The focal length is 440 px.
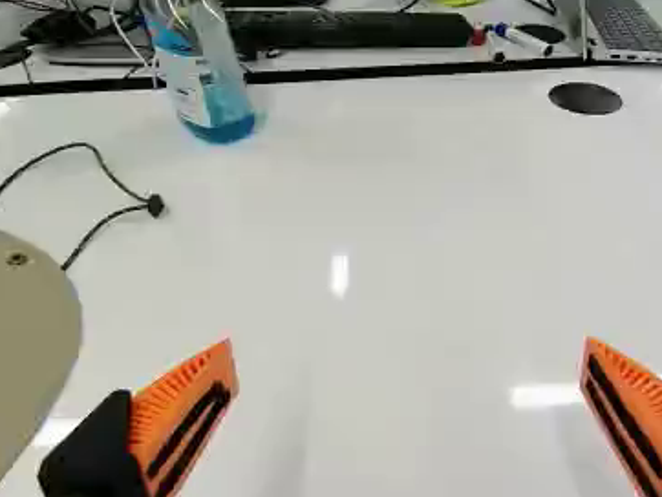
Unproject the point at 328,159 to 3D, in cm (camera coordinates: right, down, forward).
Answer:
(-0.2, -9.2, 46.5)

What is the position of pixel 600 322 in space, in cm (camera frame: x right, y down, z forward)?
(18.5, 5.1, 27.5)

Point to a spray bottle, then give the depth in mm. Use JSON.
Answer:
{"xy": [185, 22], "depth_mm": 433}

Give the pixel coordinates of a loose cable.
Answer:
(154,205)

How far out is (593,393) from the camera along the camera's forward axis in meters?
0.152

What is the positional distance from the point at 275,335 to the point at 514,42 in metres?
0.606

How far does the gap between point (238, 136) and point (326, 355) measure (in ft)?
1.021

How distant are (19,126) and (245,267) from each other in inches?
15.06

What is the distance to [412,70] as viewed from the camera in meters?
0.624

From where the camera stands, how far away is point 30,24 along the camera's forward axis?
2.239ft

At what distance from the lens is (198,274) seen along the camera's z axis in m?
0.357

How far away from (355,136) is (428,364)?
0.305m

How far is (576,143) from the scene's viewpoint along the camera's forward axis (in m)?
0.444

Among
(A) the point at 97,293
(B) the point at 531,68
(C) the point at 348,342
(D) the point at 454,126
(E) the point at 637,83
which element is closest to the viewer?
(C) the point at 348,342

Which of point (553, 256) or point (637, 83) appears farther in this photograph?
point (637, 83)

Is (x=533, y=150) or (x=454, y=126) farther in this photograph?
(x=454, y=126)

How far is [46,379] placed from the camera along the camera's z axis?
0.300 metres

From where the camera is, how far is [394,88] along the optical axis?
0.584 meters

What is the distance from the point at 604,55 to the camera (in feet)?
1.868
